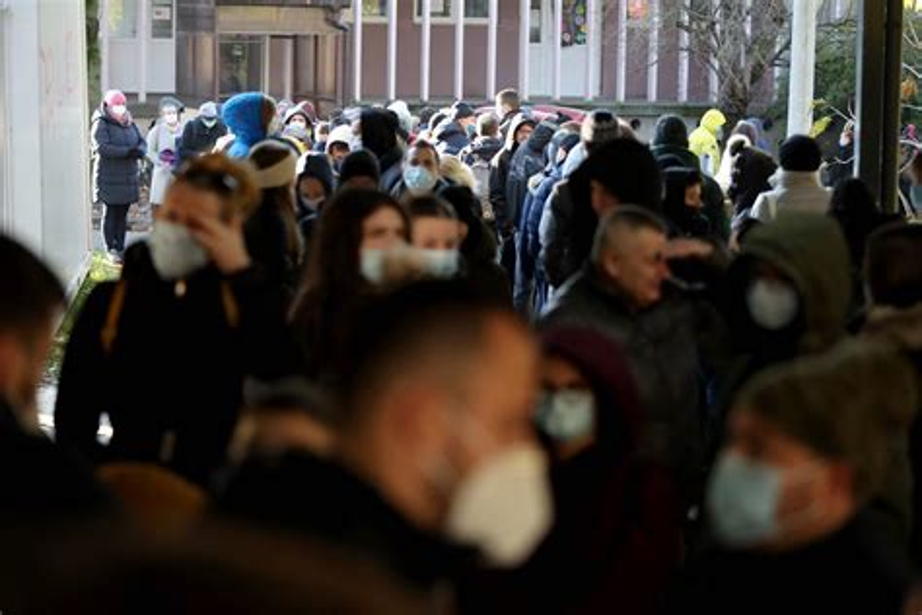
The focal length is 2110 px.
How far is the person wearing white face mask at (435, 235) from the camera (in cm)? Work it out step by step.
Edges: (428, 194), (443, 276)
Physical span: about 28.8 cm
Apparent span = sqrt((443 - 428)^2 + (276 - 194)^2) = 83 px
Distance from the camera = focal length * physical span / apparent span = 2110 * 28.8 / 83 = 732.1 cm
